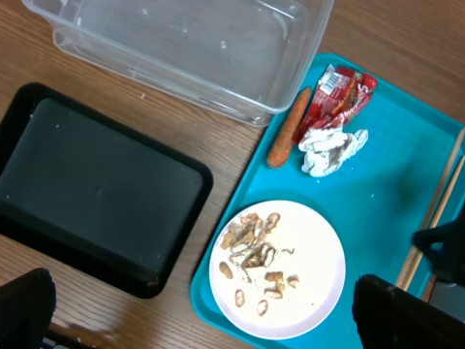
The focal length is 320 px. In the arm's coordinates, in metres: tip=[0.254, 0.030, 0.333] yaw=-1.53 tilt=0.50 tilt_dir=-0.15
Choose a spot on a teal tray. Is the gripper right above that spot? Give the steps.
Teal tray: pixel (371, 198)
Spot straight below the gripper: (179, 208)
Gap right in the image ~ 0.277 m
Gap up in the image ~ 0.015 m
Image right, in the arm's axes = (cos(yaw), sin(yaw)) = (cos(-1.53), sin(-1.53)) = (0.041, -0.999)
Image up, in the arm's axes = (-sin(yaw), cos(yaw)) = (0.999, 0.041)
Move = gap right * image right + gap up * image up = 0.277 * (0.041, -0.999) + 0.015 * (0.999, 0.041) = (0.026, -0.276) m
Target = tip + move = (0.254, 0.030) + (0.026, -0.276) = (0.280, -0.246) m
Length of the move = sqrt(0.026**2 + (-0.276)**2) = 0.277 m
Lined up (within 0.02 m)? 0.277 >= 0.02, so no
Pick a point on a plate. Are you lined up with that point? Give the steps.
Plate: pixel (304, 233)
Spot straight below the gripper: (179, 208)
Gap right in the image ~ 0.173 m
Gap up in the image ~ -0.034 m
Image right, in the arm's axes = (cos(yaw), sin(yaw)) = (cos(-1.53), sin(-1.53)) = (0.041, -0.999)
Image up, in the arm's axes = (-sin(yaw), cos(yaw)) = (0.999, 0.041)
Move = gap right * image right + gap up * image up = 0.173 * (0.041, -0.999) + (-0.034) * (0.999, 0.041) = (-0.027, -0.174) m
Target = tip + move = (0.254, 0.030) + (-0.027, -0.174) = (0.227, -0.144) m
Length of the move = sqrt((-0.027)**2 + (-0.174)**2) = 0.176 m
Lined up (within 0.02 m)? 0.176 >= 0.02, so no
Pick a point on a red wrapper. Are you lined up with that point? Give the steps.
Red wrapper: pixel (345, 87)
Spot straight below the gripper: (179, 208)
Gap right in the image ~ 0.230 m
Gap up in the image ~ 0.170 m
Image right, in the arm's axes = (cos(yaw), sin(yaw)) = (cos(-1.53), sin(-1.53)) = (0.041, -0.999)
Image up, in the arm's axes = (-sin(yaw), cos(yaw)) = (0.999, 0.041)
Move = gap right * image right + gap up * image up = 0.230 * (0.041, -0.999) + 0.170 * (0.999, 0.041) = (0.179, -0.223) m
Target = tip + move = (0.254, 0.030) + (0.179, -0.223) = (0.433, -0.193) m
Length of the move = sqrt(0.179**2 + (-0.223)**2) = 0.286 m
Lined up (within 0.02 m)? 0.286 >= 0.02, so no
